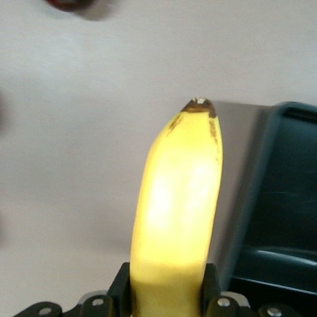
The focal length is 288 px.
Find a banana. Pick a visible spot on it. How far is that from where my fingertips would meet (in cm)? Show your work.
Where the fingertips would meet: pixel (167, 289), depth ~ 16.4 cm
Banana: pixel (175, 215), depth ~ 12.1 cm
Forward = object depth - fingertip depth = 12.1 - 16.4 = -4.3 cm
Right of the fingertips ~ 0.6 cm
Down from the fingertips ~ -4.8 cm
Distance = sqrt(forward**2 + right**2 + down**2) = sqrt((-4.3)**2 + 0.6**2 + (-4.8)**2) = 6.5 cm
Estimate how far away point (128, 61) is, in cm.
30.7
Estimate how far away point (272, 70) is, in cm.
30.0
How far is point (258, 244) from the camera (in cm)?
36.5
